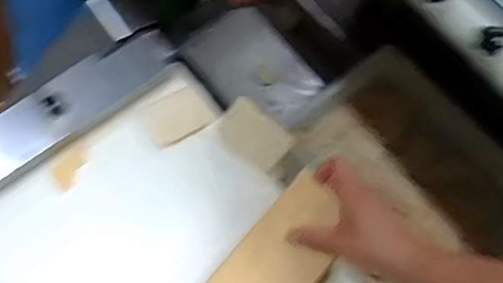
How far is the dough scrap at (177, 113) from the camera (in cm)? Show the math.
Endpoints: (148, 132), (209, 99)
Real size ~ 7.7 cm
Apparent size = sqrt((209 - 148)**2 + (132 - 99)**2) = 69 px
Focal length ~ 610 px
Depth = focal length * real size / apparent size = 610 * 7.7 / 69 = 68.1 cm
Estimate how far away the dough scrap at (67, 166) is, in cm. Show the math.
Endpoints: (84, 148), (58, 186)
Real size ~ 5.3 cm
Apparent size = sqrt((84 - 58)**2 + (186 - 148)**2) = 46 px
Depth = focal length * real size / apparent size = 610 * 5.3 / 46 = 70.3 cm
